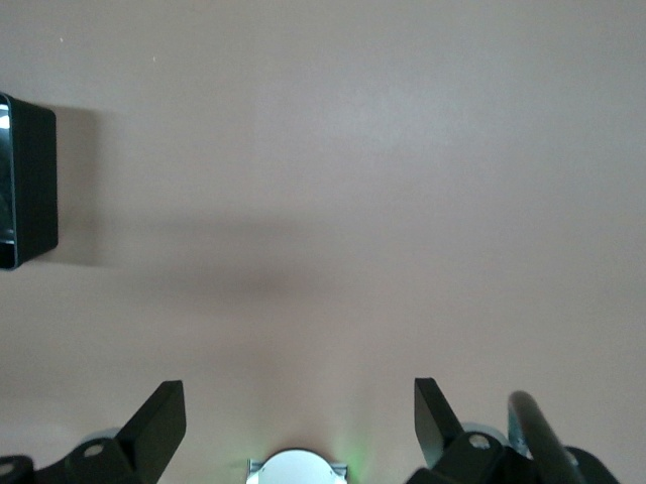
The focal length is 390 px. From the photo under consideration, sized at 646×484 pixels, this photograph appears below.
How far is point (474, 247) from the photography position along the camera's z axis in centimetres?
64.6

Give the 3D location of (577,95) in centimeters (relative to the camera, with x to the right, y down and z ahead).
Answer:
(38.8, -22.9, 59.5)

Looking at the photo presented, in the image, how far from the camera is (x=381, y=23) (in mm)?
575

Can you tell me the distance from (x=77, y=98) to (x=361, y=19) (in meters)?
0.451

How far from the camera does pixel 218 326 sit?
67.6 cm

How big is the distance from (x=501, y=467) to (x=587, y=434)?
81.9 centimetres

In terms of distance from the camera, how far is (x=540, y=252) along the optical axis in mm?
647

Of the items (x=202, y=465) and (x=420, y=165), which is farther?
(x=202, y=465)

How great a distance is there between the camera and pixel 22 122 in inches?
20.52

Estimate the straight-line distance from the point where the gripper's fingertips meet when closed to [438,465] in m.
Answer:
0.078

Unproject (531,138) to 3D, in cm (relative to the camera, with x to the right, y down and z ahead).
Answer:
(32.3, -16.5, 60.9)

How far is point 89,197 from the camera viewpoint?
0.630 meters

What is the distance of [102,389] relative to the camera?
70.3cm

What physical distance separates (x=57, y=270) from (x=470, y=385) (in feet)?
2.454

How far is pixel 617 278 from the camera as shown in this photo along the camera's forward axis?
2.152 ft

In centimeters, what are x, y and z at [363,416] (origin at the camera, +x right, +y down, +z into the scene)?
(7.0, 31.8, 71.2)

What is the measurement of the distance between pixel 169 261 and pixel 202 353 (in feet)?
0.569

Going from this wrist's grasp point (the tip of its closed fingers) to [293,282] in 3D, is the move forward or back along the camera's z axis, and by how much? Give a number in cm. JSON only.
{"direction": "forward", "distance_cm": 49.5}

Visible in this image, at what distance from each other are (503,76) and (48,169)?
2.320ft

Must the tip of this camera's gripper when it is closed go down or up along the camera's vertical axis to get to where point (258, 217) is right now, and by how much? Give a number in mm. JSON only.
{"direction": "up", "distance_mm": 103}

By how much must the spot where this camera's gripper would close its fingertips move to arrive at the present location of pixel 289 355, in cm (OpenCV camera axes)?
(-5.3, 13.7, 52.3)

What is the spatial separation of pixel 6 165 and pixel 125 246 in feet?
0.701

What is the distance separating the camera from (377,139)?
0.610 m

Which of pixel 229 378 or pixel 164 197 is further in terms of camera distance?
pixel 229 378
